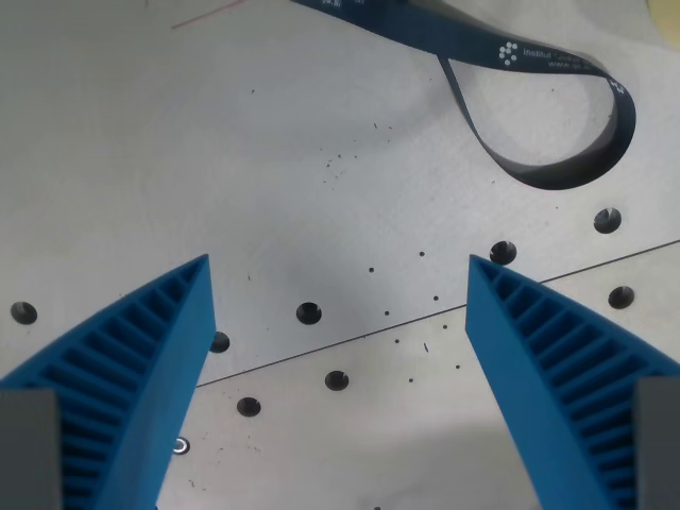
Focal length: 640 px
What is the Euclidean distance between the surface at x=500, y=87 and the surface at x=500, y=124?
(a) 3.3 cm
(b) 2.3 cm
b
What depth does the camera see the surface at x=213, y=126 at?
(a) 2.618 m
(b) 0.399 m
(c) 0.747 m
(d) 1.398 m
b
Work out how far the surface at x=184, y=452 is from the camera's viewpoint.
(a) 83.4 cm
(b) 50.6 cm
b
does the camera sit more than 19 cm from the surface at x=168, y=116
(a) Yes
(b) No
a
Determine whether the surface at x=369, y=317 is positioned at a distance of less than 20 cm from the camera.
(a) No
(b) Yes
a
